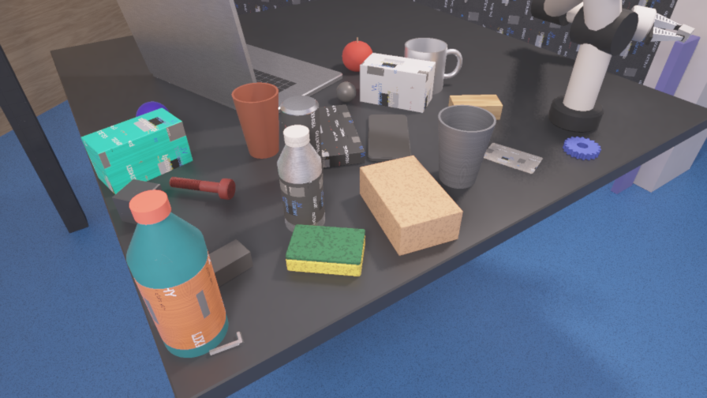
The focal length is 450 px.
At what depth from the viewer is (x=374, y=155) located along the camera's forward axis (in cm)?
74.1

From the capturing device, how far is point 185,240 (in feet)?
1.307

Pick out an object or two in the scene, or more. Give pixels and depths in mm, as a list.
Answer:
- sponge (326,249): 548 mm
- gear (581,148): 750 mm
- box (397,82): 855 mm
- bottle (175,277): 395 mm

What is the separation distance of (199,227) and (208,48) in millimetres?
362

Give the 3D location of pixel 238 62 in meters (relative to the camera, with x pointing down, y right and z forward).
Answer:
(-0.234, -0.197, 0.779)

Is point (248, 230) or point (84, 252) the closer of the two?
point (248, 230)

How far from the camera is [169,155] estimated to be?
714mm

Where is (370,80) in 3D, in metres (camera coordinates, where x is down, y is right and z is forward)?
(-0.228, 0.033, 0.875)

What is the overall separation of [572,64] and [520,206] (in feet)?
1.897

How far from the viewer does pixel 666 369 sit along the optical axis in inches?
54.37

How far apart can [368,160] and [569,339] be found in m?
1.111

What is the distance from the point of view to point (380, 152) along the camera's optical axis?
0.750 meters

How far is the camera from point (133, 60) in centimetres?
109.4

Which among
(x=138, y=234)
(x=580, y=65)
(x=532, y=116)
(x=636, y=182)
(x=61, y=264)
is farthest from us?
(x=636, y=182)

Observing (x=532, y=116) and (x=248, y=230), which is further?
(x=532, y=116)

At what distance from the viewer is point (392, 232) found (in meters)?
0.578

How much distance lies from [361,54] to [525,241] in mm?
1179

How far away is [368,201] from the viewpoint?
2.109 feet
